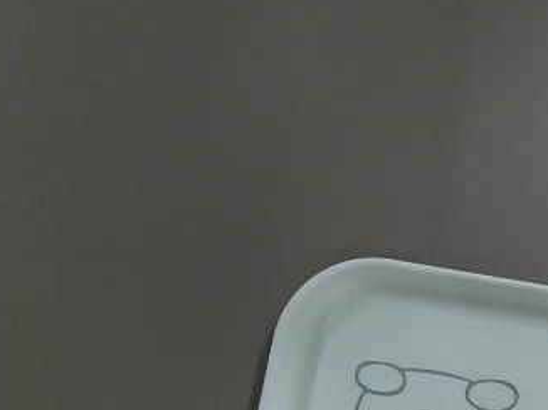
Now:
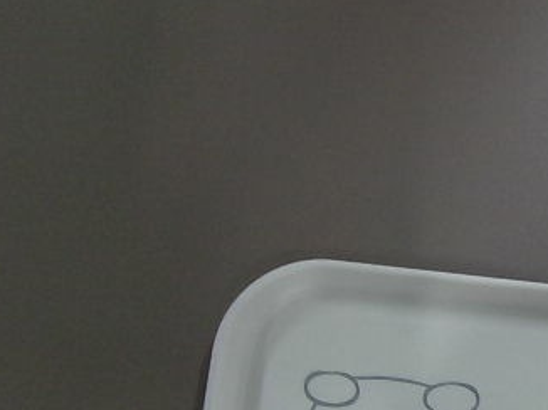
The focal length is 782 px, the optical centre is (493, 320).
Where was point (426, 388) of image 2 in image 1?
[468, 384]
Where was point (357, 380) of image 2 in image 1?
[404, 372]
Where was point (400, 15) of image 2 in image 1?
[466, 27]
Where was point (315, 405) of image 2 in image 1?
[364, 393]
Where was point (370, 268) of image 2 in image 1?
[423, 267]
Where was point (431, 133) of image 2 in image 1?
[487, 142]
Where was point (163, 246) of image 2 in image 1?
[234, 236]
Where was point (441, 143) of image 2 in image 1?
[496, 152]
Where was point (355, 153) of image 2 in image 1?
[415, 158]
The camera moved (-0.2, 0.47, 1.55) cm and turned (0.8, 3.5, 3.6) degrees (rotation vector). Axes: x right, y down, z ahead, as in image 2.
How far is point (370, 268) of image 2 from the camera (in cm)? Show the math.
In image 1: (423, 267)
Lens distortion: small
Without the rotation = (423, 267) rotated by (-0.8, -3.5, -3.6) degrees = (372, 284)
Parallax in y = 284 − 268 = 16 px
Pixels from centre = 284 − 320 = -36 px
Depth = (focal length × move down − pixels from centre × move ahead) ÷ parallax = (782 × 0.47 − (-36) × 1.55) ÷ 16 = (367.54 − (-55.8)) ÷ 16 = 423.34 ÷ 16 = 26.5 cm
